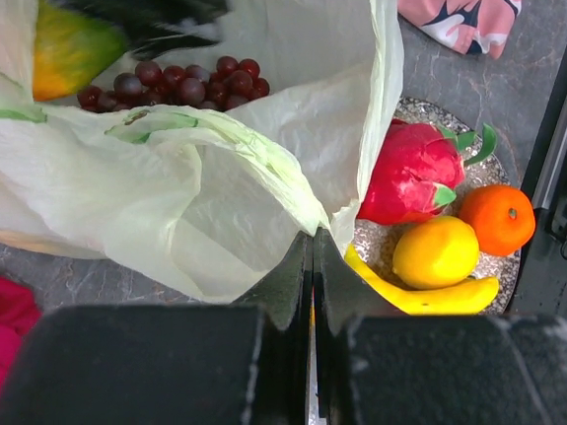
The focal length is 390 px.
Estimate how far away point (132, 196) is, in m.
0.186
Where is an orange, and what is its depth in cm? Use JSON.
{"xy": [497, 210], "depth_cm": 37.9}
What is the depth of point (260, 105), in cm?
24.7
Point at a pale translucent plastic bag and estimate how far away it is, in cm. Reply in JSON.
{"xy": [298, 146], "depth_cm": 24.0}
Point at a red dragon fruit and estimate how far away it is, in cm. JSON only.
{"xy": [418, 169], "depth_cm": 31.4}
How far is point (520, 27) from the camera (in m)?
0.517
